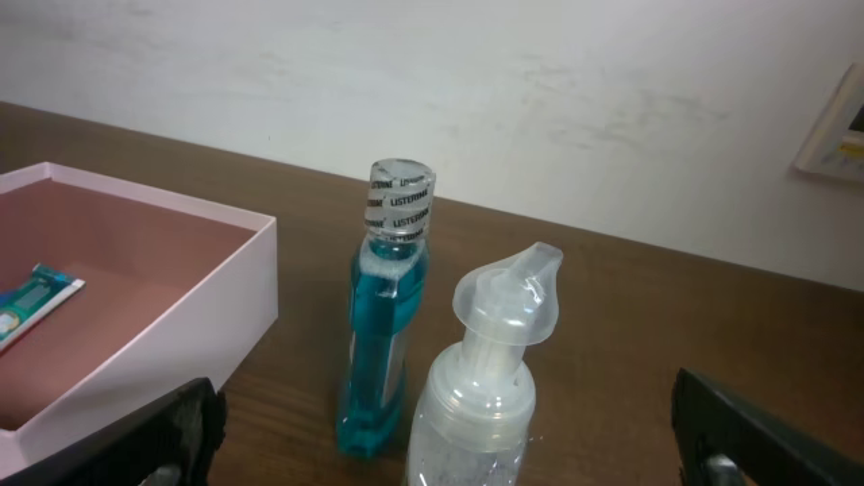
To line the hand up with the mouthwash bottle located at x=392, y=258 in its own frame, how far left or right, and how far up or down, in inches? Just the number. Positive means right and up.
[-0.7, -0.9]
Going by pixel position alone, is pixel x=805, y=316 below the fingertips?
no
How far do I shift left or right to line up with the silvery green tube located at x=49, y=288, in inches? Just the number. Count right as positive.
-11.2
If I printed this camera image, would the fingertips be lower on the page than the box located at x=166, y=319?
yes
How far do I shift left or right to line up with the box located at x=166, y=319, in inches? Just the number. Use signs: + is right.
-5.2
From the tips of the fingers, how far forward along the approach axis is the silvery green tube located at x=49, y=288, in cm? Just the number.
20.7
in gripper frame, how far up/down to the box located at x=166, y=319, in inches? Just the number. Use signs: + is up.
-2.2
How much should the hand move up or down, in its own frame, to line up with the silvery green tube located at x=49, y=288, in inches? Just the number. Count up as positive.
-3.8
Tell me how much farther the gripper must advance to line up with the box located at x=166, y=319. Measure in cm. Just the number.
10.9
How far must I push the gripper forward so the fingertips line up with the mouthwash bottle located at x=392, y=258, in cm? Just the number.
11.5
